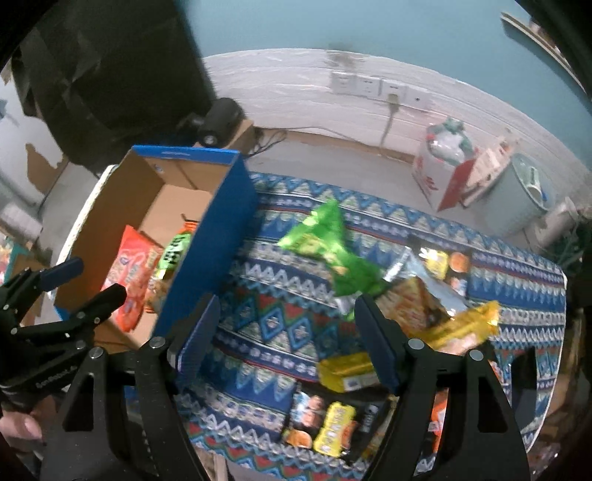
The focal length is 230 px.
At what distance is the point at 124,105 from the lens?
0.444 m

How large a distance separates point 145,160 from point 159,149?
0.067 metres

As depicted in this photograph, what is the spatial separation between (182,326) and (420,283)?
21.6cm

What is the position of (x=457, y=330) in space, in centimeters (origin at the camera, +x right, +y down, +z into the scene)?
(16.7, 8.9, 16.6)

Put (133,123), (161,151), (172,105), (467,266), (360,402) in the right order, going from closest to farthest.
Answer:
(360,402) → (467,266) → (161,151) → (133,123) → (172,105)

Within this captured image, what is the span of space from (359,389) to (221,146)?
0.795 meters

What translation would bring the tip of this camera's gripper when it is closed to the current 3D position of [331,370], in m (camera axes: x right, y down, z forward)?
(0.042, 0.094, 0.071)

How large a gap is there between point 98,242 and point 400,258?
1.408 feet

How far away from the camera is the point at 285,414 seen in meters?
0.196

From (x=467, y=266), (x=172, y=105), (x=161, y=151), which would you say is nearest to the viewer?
(x=467, y=266)

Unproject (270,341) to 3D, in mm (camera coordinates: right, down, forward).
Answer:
(-20, 111, 235)

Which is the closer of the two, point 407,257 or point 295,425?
point 295,425

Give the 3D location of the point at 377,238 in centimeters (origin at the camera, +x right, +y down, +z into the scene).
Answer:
(11.2, -0.3, 27.2)

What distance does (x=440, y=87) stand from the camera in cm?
43.6

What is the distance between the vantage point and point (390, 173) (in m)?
0.731

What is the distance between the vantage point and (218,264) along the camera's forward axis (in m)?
0.248

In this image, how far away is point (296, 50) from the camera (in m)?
0.507

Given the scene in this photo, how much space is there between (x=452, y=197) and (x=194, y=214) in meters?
0.709

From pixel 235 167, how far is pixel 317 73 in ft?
1.895

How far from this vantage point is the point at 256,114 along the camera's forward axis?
0.793 metres

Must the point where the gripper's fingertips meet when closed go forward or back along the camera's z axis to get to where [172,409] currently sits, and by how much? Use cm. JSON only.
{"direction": "back", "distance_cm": 8.6}

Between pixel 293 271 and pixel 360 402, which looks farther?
pixel 293 271

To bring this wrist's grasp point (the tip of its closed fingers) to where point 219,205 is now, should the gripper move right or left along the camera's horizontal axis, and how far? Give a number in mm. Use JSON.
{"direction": "left", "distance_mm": 69}

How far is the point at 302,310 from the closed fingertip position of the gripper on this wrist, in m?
0.127

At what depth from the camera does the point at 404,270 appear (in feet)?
0.746

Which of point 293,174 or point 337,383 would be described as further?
point 293,174

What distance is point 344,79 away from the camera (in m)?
0.553
